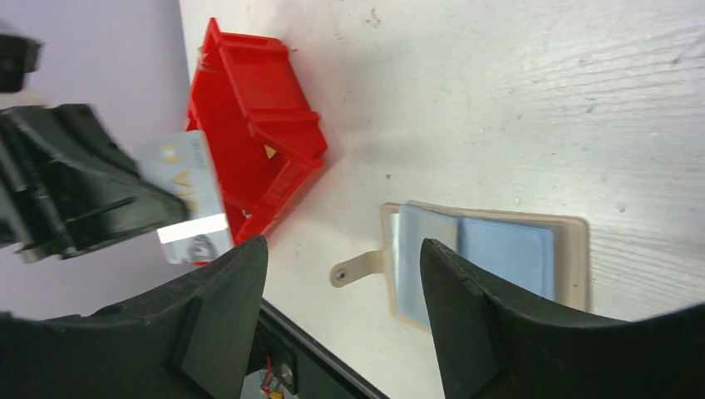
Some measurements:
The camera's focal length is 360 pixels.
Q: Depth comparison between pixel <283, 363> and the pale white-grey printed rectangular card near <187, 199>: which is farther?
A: pixel <283, 363>
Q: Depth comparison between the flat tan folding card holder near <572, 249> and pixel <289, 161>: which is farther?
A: pixel <289, 161>
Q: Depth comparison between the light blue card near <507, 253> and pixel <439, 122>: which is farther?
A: pixel <439, 122>
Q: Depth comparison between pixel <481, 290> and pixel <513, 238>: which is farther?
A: pixel <513, 238>
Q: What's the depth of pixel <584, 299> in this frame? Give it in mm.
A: 199
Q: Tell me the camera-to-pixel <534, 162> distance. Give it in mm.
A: 209
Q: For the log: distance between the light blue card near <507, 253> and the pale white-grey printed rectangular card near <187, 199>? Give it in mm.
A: 208
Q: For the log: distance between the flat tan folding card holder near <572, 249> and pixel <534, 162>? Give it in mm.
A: 53
